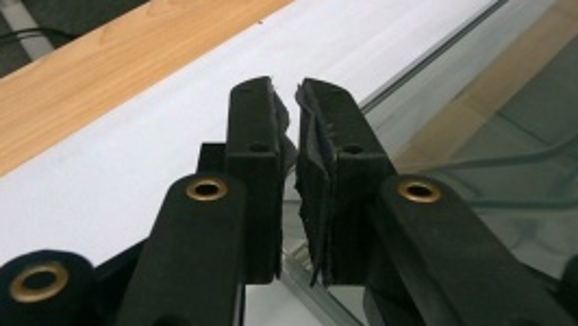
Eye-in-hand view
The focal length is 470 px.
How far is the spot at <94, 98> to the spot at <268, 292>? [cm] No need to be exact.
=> 18
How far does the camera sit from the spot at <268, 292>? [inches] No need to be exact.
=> 8
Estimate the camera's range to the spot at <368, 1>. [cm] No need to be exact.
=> 31
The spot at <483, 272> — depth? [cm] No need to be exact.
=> 6
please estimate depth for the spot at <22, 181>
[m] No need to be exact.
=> 0.23
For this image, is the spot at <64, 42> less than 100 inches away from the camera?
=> yes
